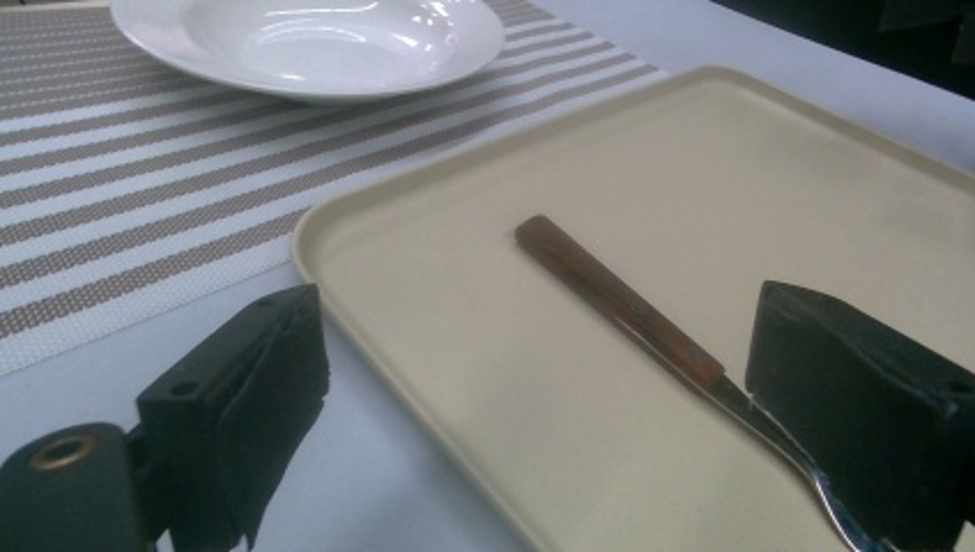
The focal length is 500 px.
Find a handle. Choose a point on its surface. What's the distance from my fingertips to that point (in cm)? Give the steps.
Where the fingertips would meet: pixel (533, 304), depth ≈ 11.2 cm
Handle: pixel (546, 242), depth ≈ 20.9 cm
Ahead = object depth − fingertip depth = 20.9 − 11.2 = 9.7 cm
Right of the fingertips ≈ 1.5 cm
Down from the fingertips ≈ -2.0 cm
Total distance = √(ahead² + right² + down²) = √(9.7² + 1.5² + (-2.0)²) = 10.0 cm
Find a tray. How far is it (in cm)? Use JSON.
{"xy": [718, 189], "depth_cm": 27.5}
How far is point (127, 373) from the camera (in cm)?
15.1
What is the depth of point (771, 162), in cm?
30.8
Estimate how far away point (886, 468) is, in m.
0.065
